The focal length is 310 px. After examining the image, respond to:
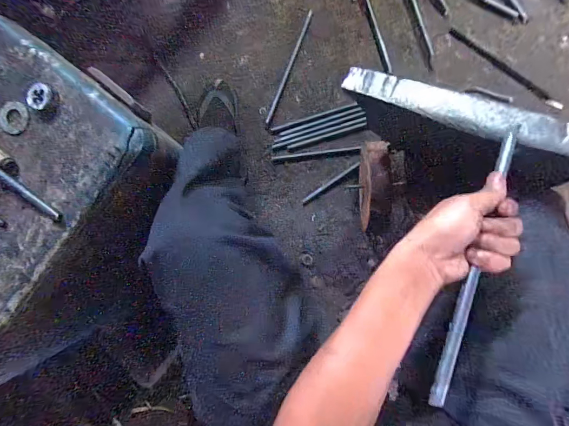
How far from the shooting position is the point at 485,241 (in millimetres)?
311

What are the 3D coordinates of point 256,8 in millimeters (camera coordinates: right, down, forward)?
(-72, -525, 762)

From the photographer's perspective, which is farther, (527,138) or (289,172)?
(289,172)

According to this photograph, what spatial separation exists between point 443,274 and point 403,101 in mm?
221

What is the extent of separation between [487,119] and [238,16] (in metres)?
0.656

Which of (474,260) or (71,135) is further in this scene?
(71,135)

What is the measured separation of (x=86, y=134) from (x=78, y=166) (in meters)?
0.043

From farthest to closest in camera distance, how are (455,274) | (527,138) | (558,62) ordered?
(558,62) > (527,138) > (455,274)

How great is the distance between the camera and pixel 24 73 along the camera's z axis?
0.382 meters

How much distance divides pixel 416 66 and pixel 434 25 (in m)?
0.109

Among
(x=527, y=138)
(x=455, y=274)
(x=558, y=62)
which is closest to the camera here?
(x=455, y=274)

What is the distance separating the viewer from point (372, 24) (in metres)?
0.732

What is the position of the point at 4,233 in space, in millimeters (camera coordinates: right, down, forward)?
(-367, 27, 381)

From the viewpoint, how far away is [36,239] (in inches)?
14.64

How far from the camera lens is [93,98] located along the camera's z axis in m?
0.363

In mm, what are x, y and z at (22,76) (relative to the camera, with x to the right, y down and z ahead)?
(-350, -183, 382)

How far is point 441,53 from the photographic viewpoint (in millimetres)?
728

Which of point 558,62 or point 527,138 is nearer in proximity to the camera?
point 527,138

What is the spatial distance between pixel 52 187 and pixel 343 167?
0.572 metres

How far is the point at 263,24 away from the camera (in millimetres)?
769

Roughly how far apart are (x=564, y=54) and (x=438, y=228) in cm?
73.4

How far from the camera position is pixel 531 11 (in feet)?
2.363

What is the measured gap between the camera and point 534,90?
27.95 inches
